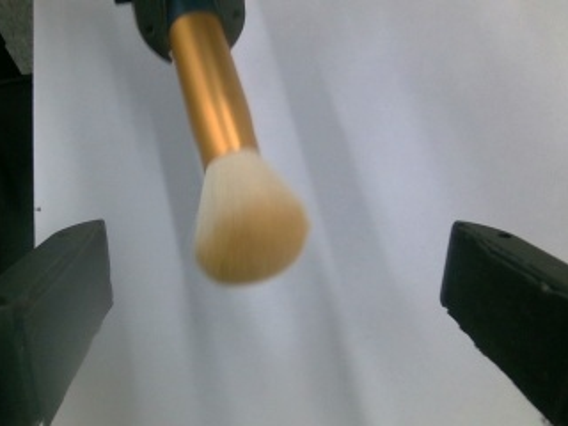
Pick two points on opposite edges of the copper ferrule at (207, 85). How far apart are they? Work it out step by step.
Real span ≈ 1.6 cm
Edges: (183, 93), (236, 77)
Span in pixels = √((236 − 183)² + (93 − 77)²) = 55 px
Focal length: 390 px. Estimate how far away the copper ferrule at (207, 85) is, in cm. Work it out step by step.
Distance = focal length × real span / span in pixels = 390 × 1.6 / 55 = 11.3 cm
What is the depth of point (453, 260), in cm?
9.3
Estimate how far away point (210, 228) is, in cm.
9.7
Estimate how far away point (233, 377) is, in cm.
16.4
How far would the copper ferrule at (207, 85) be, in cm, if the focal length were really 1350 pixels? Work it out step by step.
Distance = focal length × real span / span in pixels = 1350 × 1.6 / 55 = 39.3 cm
